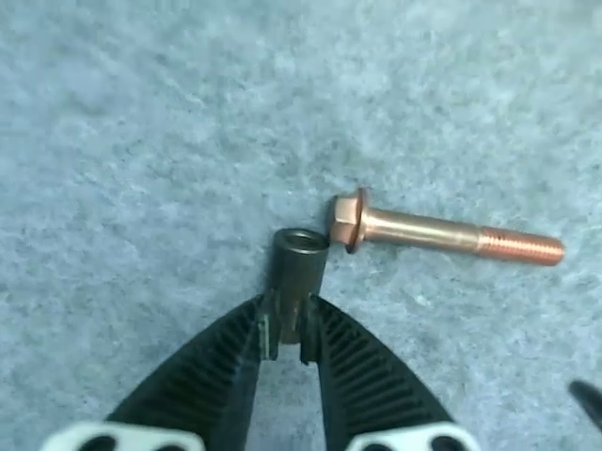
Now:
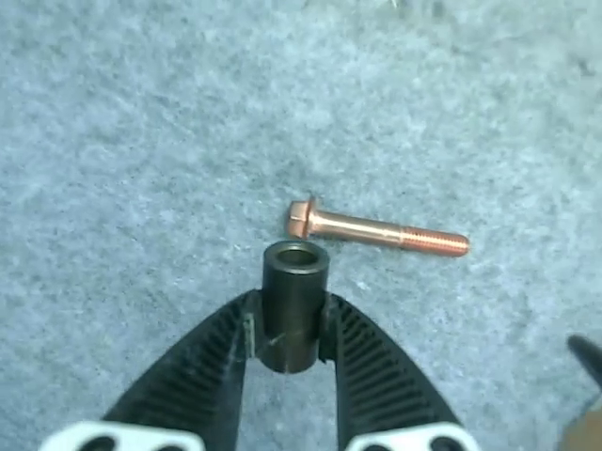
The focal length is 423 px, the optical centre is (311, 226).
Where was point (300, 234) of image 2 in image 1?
[348, 240]
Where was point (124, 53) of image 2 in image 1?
out of view
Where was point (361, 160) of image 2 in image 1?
[425, 139]
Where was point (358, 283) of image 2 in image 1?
[416, 296]
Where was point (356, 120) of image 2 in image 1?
[420, 85]
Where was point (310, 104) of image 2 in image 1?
[361, 64]
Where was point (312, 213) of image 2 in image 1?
[365, 213]
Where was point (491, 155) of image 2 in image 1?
[598, 133]
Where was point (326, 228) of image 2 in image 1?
[381, 232]
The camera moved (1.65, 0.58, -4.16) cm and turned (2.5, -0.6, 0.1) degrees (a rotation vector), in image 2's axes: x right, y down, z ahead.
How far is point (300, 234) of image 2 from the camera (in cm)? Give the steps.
Same point in image 1: (348, 240)
Lens distortion: small
Corrected for the turn = (348, 240) rotated by (-2.5, 0.6, -0.1) degrees = (353, 258)
Disparity in x = 353 - 300 = 53 px
Pixels from centre = 353 - 311 = 42 px
Depth = (focal length * move right - pixels from centre * move ahead) / disparity = (423 * 1.65 - 42 * (-4.16)) / 53 = (697.95 - (-174.72)) / 53 = 872.67 / 53 = 16.5 cm
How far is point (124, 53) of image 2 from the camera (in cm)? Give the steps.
Same point in image 1: out of view, so can't triangulate
Estimated depth ~ 16.8 cm
